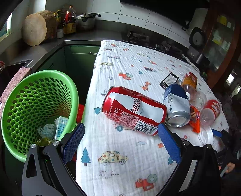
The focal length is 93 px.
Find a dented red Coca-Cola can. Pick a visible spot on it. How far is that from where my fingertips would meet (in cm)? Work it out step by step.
Where the fingertips would meet: pixel (121, 121), depth ≈ 13.1 cm
Dented red Coca-Cola can: pixel (134, 111), depth ≈ 14.2 cm
Forward = object depth - fingertip depth = 14.2 - 13.1 = 1.1 cm
Right of the fingertips ≈ 2.0 cm
Down from the fingertips ≈ -1.4 cm
Straight-line distance = sqrt(forward^2 + right^2 + down^2) = sqrt(1.1^2 + 2.0^2 + (-1.4)^2) = 2.7 cm
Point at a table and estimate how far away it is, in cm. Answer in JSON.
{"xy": [128, 158], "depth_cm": 14.1}
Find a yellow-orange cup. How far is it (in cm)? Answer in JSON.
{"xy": [190, 80], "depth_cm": 26.3}
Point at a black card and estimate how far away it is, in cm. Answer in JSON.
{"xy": [168, 80], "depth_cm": 30.4}
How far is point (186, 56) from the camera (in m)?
0.860
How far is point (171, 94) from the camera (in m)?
0.203
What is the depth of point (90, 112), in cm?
18.6
